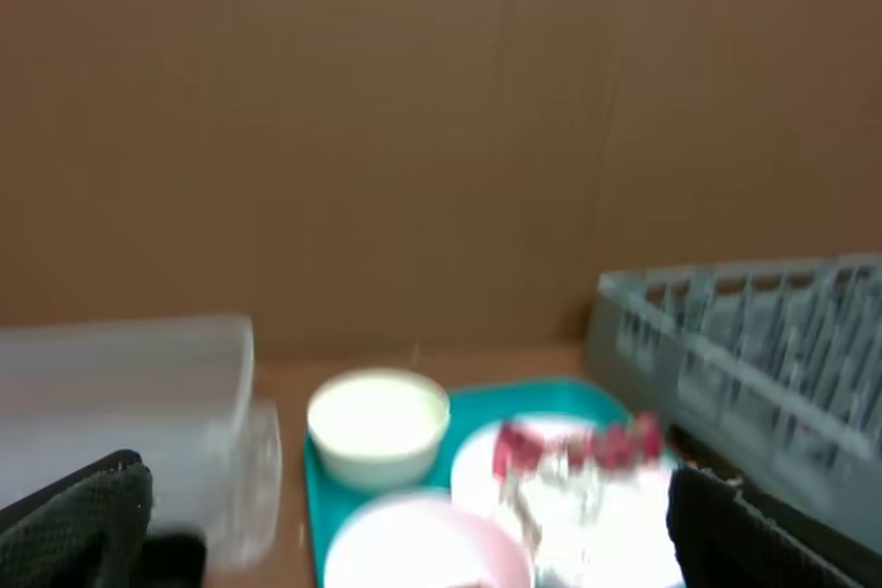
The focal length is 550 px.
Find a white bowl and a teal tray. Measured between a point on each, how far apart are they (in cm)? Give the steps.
White bowl: at (379, 406), depth ≈ 49.0 cm
Teal tray: at (486, 404), depth ≈ 54.7 cm
Offset across the image ≈ 10.5 cm
Depth offset = 54.7 − 49.0 = 5.7 cm
Total distance = √(offset across the image² + depth offset²) = √(10.5² + 5.7²) = 11.9 cm
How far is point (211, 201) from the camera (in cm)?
58.6
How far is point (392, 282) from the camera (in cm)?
64.4
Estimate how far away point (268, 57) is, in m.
0.54
